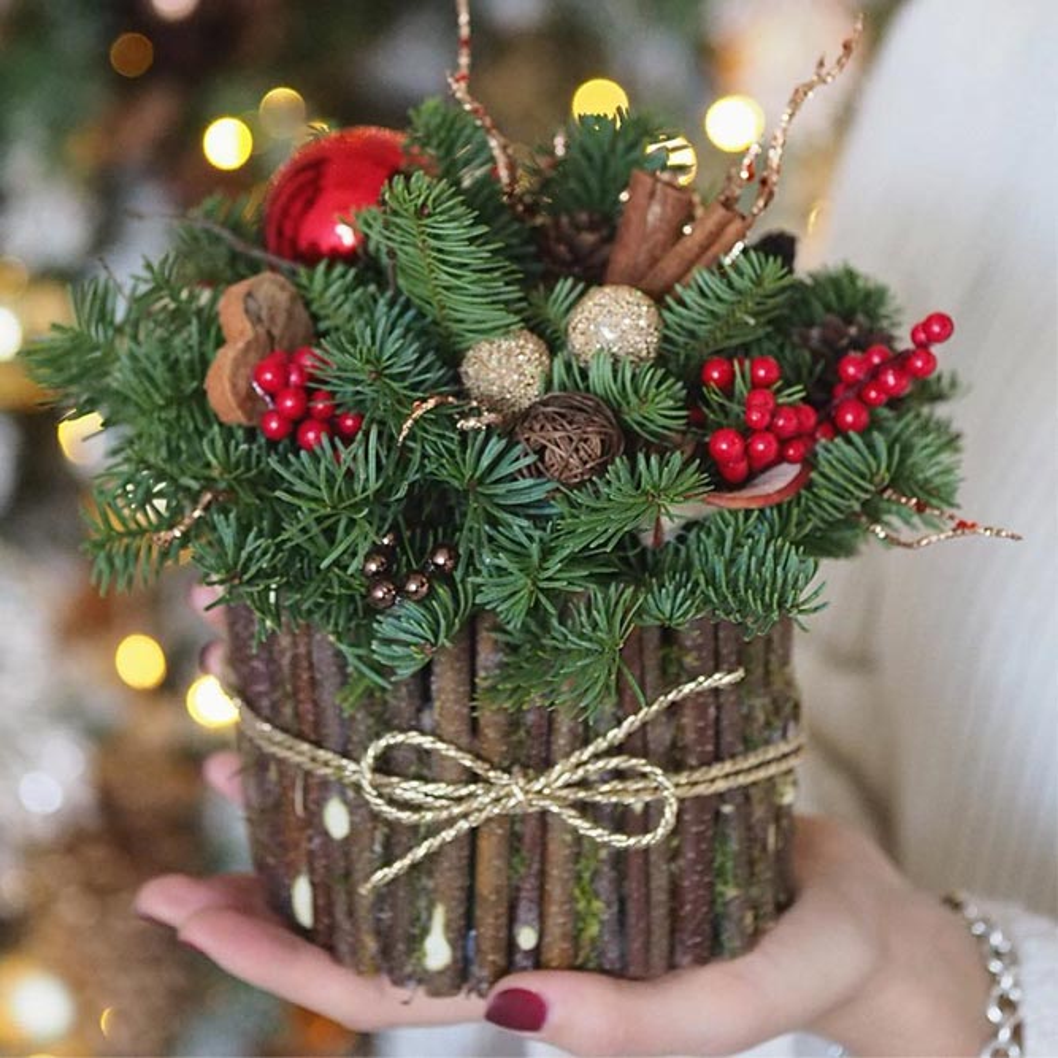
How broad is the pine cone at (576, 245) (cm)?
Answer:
2 cm
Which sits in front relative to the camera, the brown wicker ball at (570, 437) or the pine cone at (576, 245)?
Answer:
the brown wicker ball
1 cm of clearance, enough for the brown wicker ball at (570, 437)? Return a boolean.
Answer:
false
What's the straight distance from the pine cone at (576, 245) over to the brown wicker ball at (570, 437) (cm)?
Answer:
8 cm
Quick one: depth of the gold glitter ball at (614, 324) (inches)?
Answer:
17 in
